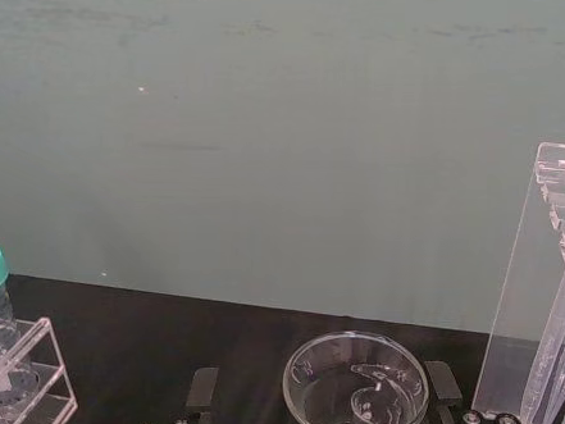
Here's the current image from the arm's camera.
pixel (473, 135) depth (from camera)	65.5 centimetres
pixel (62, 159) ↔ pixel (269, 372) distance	61.8 centimetres
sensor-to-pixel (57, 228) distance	90.9 centimetres
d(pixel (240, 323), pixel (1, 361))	17.3 centimetres
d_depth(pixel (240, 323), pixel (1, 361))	13.1 centimetres
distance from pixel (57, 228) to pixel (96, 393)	64.0 centimetres
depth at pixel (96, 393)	34.0 centimetres
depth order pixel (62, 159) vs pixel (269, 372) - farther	Pixel (62, 159)
